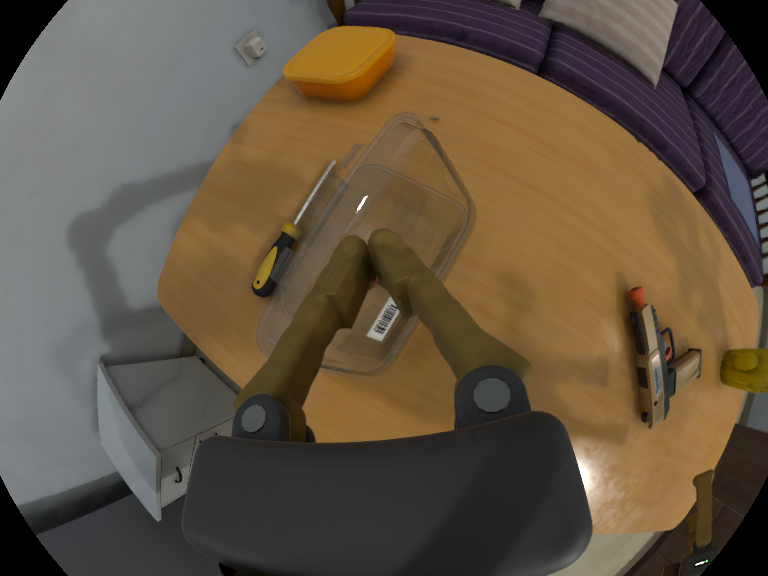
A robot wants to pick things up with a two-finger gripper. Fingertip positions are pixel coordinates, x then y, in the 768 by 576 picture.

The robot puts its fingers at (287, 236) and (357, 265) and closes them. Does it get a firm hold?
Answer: Yes

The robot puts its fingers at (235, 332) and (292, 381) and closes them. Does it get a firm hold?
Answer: No

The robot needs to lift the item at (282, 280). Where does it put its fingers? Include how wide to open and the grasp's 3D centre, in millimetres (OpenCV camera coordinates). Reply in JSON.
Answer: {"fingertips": [[289, 229], [357, 271]], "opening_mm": 56, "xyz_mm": [-39, -24, 154]}

